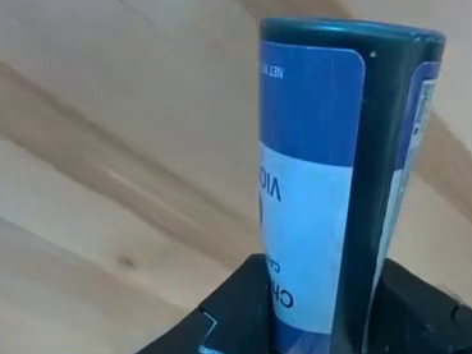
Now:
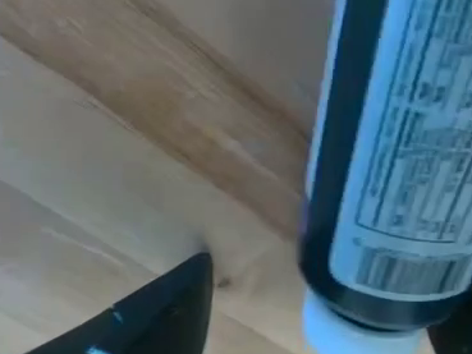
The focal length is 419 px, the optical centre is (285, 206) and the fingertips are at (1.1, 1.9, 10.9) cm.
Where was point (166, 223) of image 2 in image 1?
[82, 223]
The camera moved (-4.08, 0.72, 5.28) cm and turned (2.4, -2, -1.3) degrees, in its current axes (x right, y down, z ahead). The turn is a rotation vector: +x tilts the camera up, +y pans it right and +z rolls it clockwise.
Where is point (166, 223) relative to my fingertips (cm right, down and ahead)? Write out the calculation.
In image 1: (82, 223)
Lens distortion: small
With the camera's turn undone = (82, 223) rotated by (-2.4, 2, 1.3) degrees = (99, 236)
Parallax in x = 99 − 166 = -67 px
Pixels from centre = 99 − 285 = -186 px
Depth = (focal length × move right − pixels from centre × move ahead) / parallax = (419 × (-4.08) − (-186) × 5.28) / (-67) = (-1709.52 − (-982.08)) / (-67) = -727.44 / (-67) = 10.9 cm
Right of the camera = (x − centre x) × depth / focal length = (166 − 285) × 10.9 / 419 = -3.1 cm
Down from the camera = (y − centre y) × depth / focal length = (223 − 206) × 10.9 / 419 = 0.4 cm
Offset = (right, down, depth) − fingertips = (-3.1, 0.4, 10.9) − (1.1, 1.9, 10.9) = (-4.2, -1.5, 0.0) cm
Between the fingers? maybe
